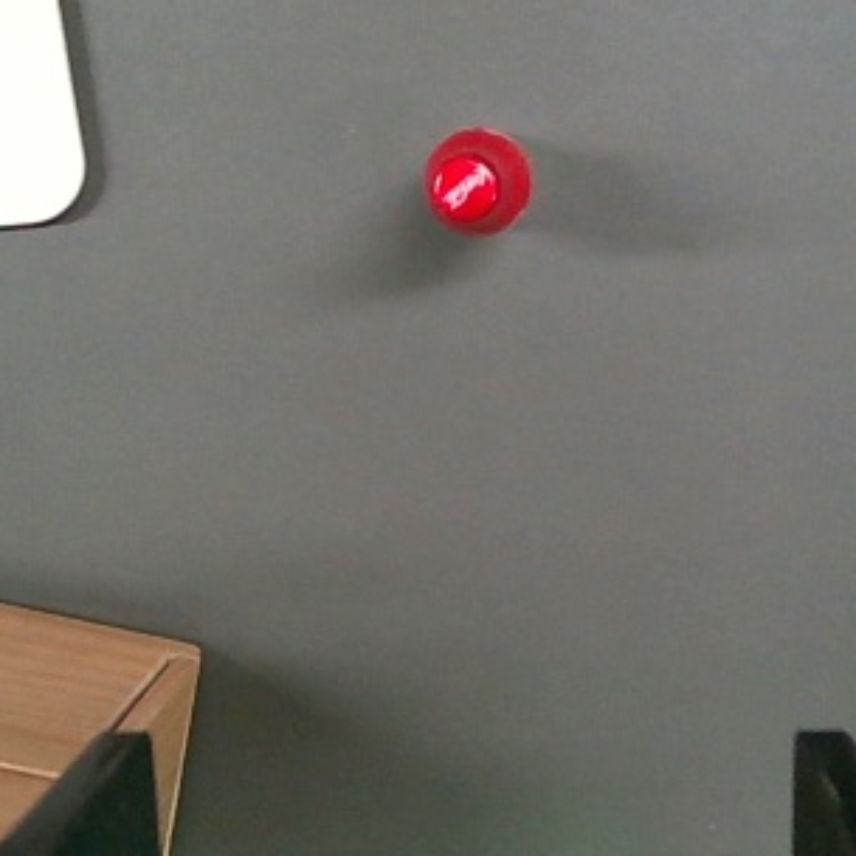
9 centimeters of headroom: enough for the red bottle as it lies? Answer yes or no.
No.
